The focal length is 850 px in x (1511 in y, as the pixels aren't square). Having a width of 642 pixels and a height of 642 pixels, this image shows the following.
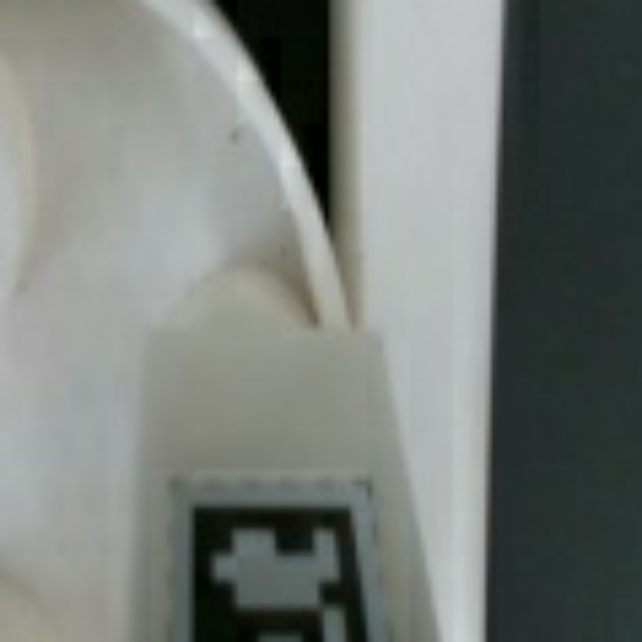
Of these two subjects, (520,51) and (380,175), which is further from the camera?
(520,51)

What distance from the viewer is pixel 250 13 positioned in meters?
0.153

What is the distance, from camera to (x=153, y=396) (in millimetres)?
92

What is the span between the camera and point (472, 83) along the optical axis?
131 millimetres

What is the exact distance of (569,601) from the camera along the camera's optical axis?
0.183m

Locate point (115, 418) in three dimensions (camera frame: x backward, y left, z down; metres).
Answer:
(-0.158, 0.039, 0.010)

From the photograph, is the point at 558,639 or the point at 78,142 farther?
the point at 558,639

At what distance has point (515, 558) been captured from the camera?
0.588 ft

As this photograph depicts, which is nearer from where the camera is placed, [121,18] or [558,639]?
[121,18]

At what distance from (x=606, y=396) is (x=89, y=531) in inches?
4.10

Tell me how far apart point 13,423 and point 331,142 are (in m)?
0.066

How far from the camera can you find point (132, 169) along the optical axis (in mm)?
151

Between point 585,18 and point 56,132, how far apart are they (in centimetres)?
9.8

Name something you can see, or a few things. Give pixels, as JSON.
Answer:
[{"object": "leg block", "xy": [283, 563]}]

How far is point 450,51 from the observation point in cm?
13.0

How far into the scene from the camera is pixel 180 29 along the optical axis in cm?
13.7

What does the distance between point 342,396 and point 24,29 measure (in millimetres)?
79

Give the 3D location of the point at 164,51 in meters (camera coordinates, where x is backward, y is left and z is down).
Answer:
(-0.147, 0.027, -0.026)
